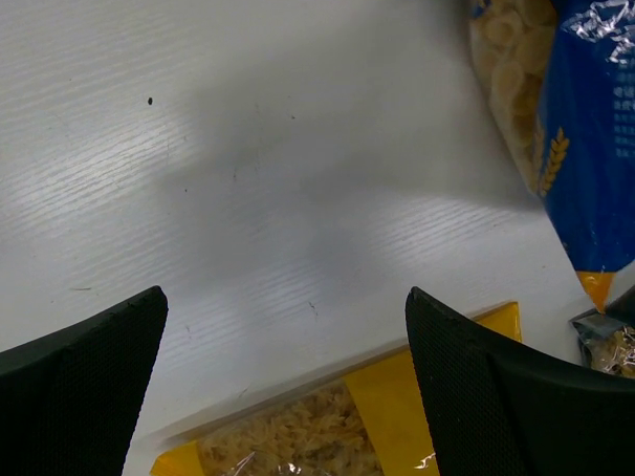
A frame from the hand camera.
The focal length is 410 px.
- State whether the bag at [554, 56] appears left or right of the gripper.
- Right, that's it.
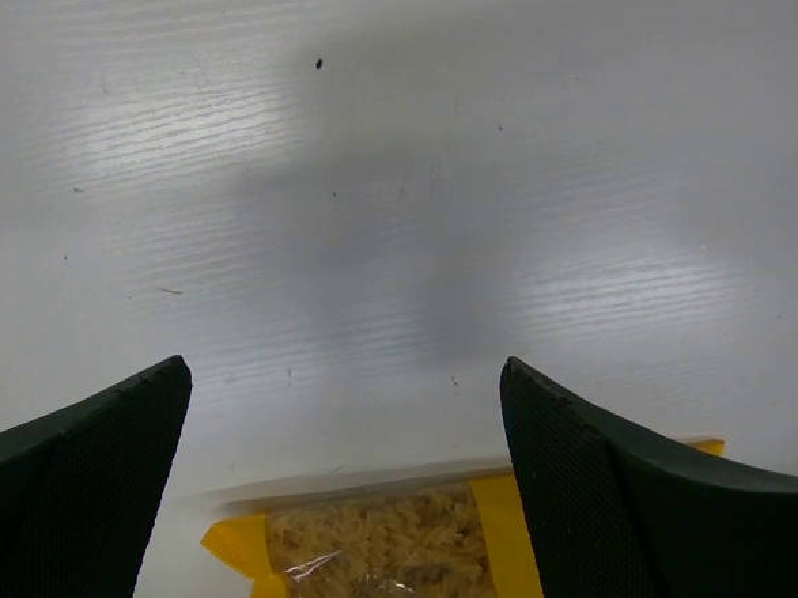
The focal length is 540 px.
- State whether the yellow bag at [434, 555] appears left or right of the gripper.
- Right, that's it.
